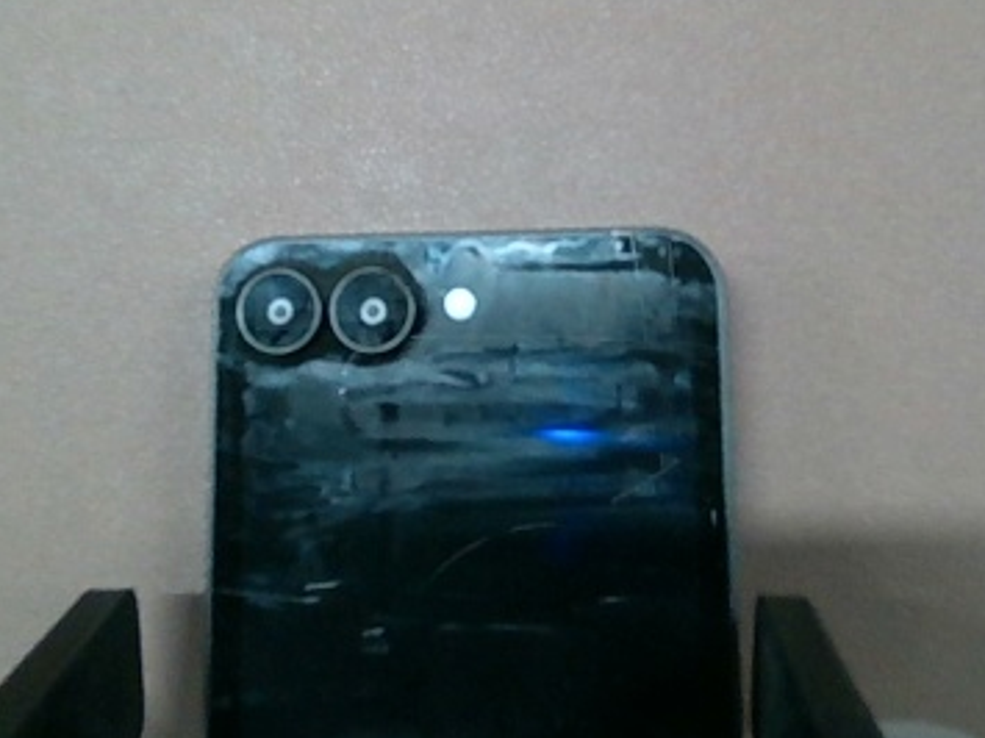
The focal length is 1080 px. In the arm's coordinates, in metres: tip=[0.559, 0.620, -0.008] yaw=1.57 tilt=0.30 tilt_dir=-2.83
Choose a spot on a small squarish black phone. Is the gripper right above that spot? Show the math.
Small squarish black phone: at (475, 620)
Where the gripper would land: (458, 625)
Error right in the image ≈ 0.006 m
Error up in the image ≈ 0.005 m
Image right, in the arm's axes = (cos(yaw), sin(yaw)) = (cos(1.57), sin(1.57)) = (0.001, 1.000)
Image up, in the arm's axes = (-sin(yaw), cos(yaw)) = (-1.000, 0.001)
Move = error right · image right + error up · image up = 0.006 · (0.001, 1.000) + 0.005 · (-1.000, 0.001) = (-0.005, 0.006) m
Goal = tip + move = (0.559, 0.620) + (-0.005, 0.006) = (0.554, 0.626) m
Length of the move = √((-0.005)² + 0.006²) = 0.008 m
Lined up (within 0.02 m)? 0.008 < 0.02, so yes
